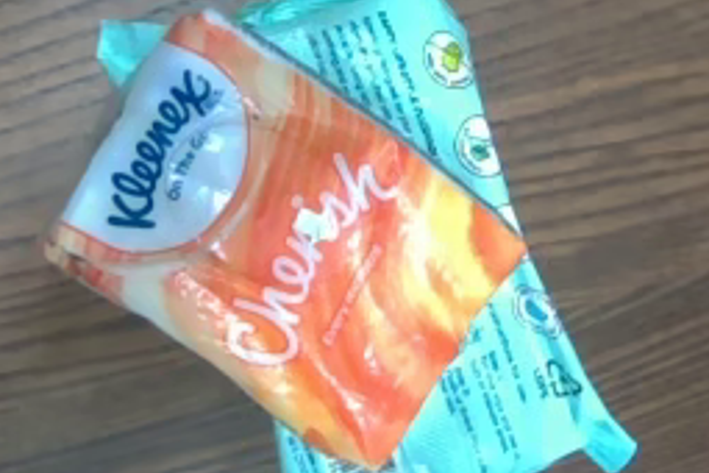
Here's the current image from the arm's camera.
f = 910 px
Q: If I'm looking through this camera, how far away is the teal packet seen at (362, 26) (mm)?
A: 185 mm
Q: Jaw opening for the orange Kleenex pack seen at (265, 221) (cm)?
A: 5.0 cm
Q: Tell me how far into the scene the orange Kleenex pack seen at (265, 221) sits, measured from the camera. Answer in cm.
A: 15.5 cm
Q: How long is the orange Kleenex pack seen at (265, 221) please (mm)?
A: 73 mm
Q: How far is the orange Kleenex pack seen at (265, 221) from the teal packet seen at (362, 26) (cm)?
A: 5.0 cm
